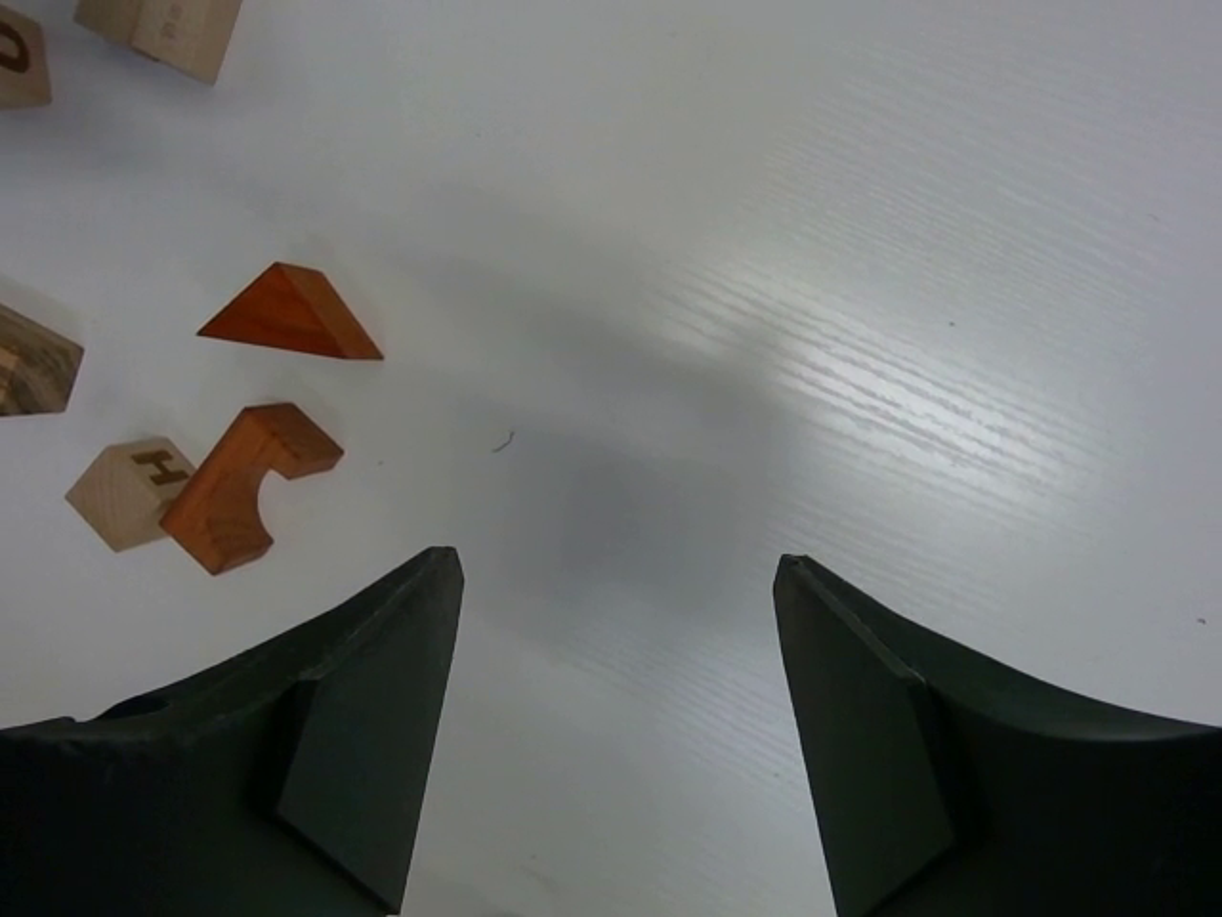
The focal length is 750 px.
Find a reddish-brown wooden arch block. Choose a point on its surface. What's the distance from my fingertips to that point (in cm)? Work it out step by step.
Where the fingertips would meet: pixel (610, 577), depth: about 14.9 cm
Reddish-brown wooden arch block: pixel (214, 520), depth: about 27.5 cm
Ahead = object depth - fingertip depth = 27.5 - 14.9 = 12.6 cm
Right of the fingertips: about -14.8 cm
Down from the fingertips: about -0.2 cm
Distance = sqrt(ahead^2 + right^2 + down^2) = sqrt(12.6^2 + (-14.8)^2 + (-0.2)^2) = 19.4 cm
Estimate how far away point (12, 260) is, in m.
0.302
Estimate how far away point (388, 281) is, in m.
0.279
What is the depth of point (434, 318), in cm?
27.8
